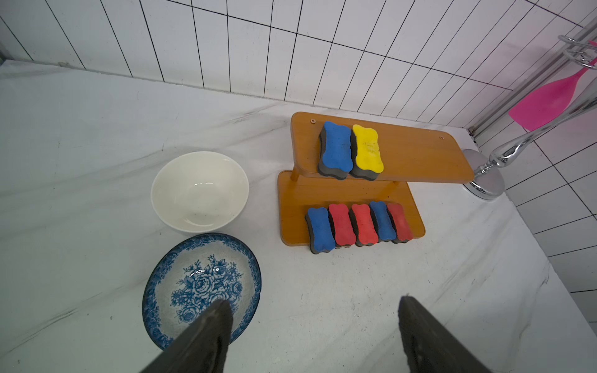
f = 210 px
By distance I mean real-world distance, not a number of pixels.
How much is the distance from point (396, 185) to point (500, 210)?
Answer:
32 cm
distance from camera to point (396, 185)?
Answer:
46 cm
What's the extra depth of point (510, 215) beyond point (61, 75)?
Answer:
18 cm
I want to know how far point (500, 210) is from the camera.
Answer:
55 cm
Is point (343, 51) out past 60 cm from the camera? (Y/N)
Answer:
N
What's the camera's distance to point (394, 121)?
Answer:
60 cm
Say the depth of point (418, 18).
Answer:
43 cm
